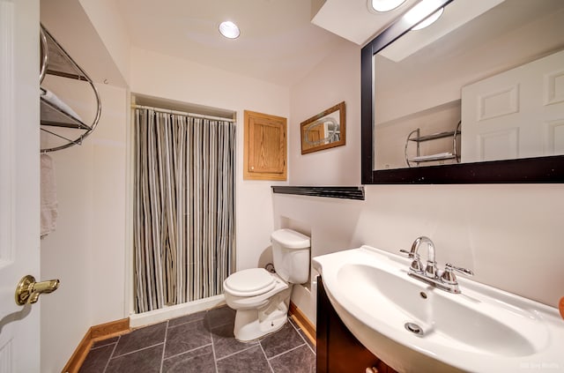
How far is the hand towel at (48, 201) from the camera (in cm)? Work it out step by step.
Endpoints: (47, 154), (47, 235)
Real span ≈ 36.4 cm
Apparent span = 235 − 154 = 81 px
Focal length ≈ 190 px
Depth = focal length × real span ÷ apparent span = 190 × 36.4 ÷ 81 = 85.4 cm
